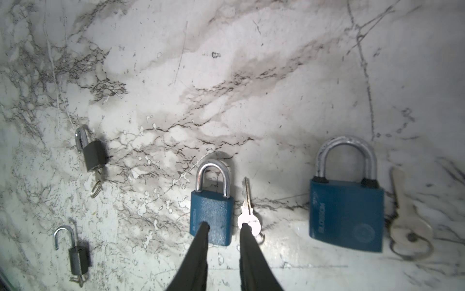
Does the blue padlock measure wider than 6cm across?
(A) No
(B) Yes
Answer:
A
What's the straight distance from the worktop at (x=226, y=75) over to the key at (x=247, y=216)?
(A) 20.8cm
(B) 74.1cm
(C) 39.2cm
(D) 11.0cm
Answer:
D
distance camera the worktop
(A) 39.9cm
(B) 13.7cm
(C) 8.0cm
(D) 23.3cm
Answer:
B
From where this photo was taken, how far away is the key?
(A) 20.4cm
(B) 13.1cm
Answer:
B
